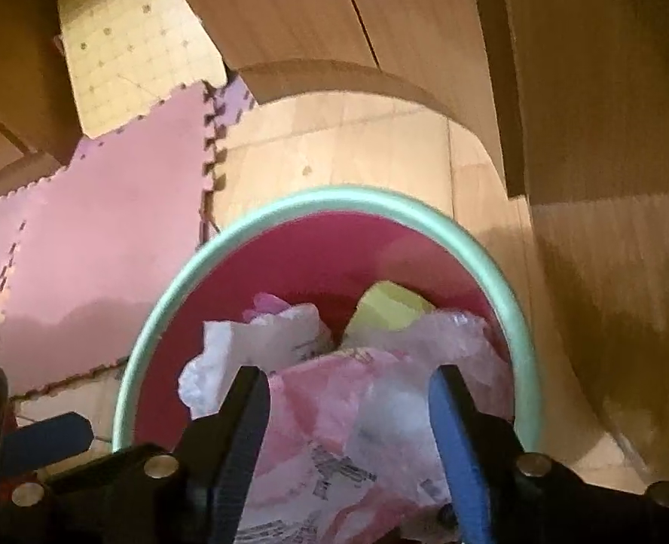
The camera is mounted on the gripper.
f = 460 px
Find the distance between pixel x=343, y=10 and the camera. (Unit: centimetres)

49.5 centimetres or so.

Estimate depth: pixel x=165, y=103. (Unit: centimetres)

Pixel x=165, y=103 sits about 88.9 centimetres away.

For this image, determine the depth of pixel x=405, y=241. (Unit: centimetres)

I'd estimate 27.0 centimetres.

